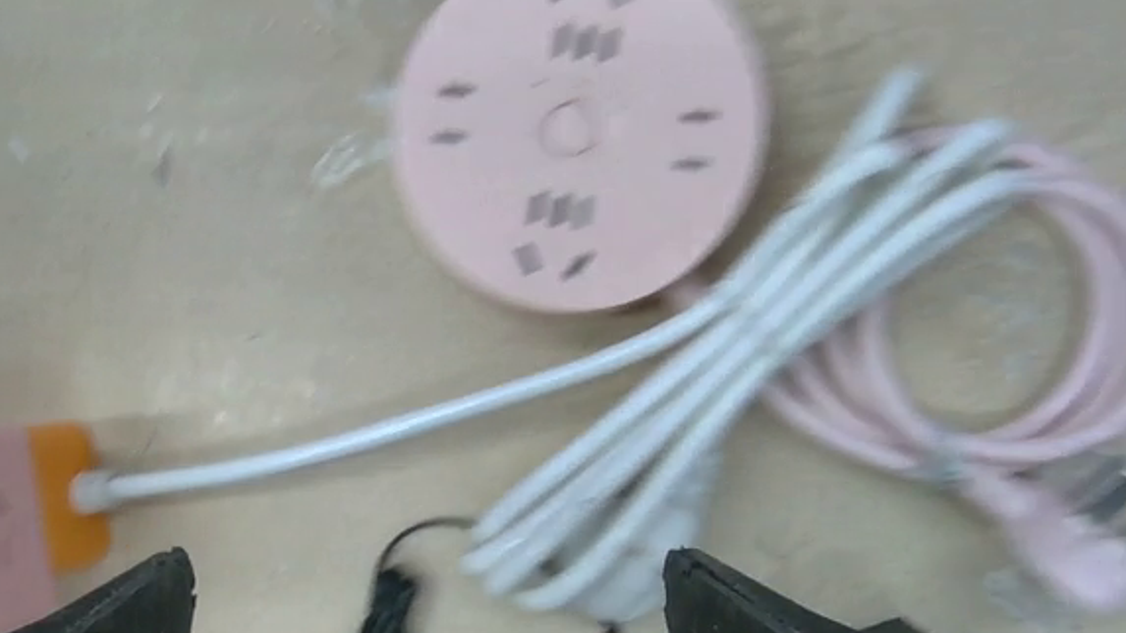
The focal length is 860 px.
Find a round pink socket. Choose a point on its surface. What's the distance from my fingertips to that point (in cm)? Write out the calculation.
Where the fingertips would meet: pixel (429, 582), depth ≈ 14.8 cm
Round pink socket: pixel (629, 103), depth ≈ 22.8 cm
Ahead = object depth - fingertip depth = 22.8 - 14.8 = 8.0 cm
Right of the fingertips ≈ 5.3 cm
Down from the fingertips ≈ -11.4 cm
Distance = √(ahead² + right² + down²) = √(8.0² + 5.3² + (-11.4)²) = 14.9 cm
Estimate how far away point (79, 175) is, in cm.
28.6
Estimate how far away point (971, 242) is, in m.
0.246
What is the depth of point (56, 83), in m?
0.286
